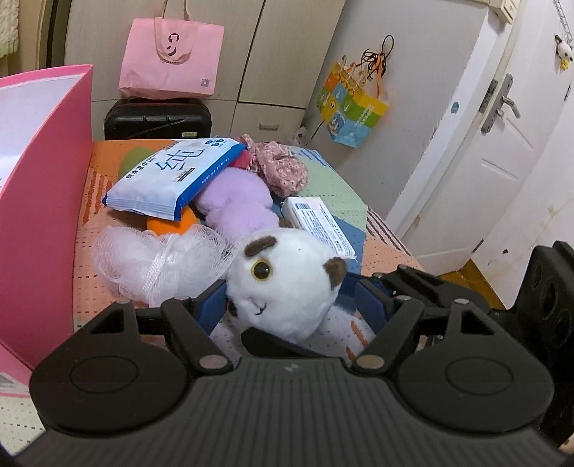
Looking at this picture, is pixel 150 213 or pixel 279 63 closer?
pixel 150 213

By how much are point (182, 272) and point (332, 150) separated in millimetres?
1008

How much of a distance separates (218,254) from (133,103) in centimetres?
81.0

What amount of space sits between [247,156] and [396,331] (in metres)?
0.240

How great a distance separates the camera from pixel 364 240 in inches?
11.60

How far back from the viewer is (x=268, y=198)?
0.246 meters

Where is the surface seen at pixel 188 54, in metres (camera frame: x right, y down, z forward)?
(-0.320, -0.528, 0.681)

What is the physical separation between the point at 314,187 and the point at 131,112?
0.666 m

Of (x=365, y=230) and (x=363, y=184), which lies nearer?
(x=365, y=230)

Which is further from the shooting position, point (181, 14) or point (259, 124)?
point (259, 124)

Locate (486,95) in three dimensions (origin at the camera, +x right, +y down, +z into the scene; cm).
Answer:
(59.8, -38.5, 58.2)

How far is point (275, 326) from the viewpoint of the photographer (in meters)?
0.131

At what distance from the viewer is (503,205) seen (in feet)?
3.582

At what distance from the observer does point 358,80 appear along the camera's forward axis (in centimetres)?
76.2

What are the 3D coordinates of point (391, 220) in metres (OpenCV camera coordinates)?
(0.341, -0.005, 0.853)

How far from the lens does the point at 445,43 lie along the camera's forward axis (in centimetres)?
54.7

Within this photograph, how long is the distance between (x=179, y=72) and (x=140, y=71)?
0.424 ft

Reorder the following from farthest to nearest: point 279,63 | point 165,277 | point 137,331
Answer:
point 279,63
point 165,277
point 137,331

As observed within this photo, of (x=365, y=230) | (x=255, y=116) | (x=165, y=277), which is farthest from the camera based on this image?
(x=255, y=116)

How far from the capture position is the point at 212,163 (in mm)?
214

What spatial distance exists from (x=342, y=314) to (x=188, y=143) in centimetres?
21.5

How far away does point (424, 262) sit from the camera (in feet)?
3.734

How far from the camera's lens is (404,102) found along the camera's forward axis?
0.721 meters
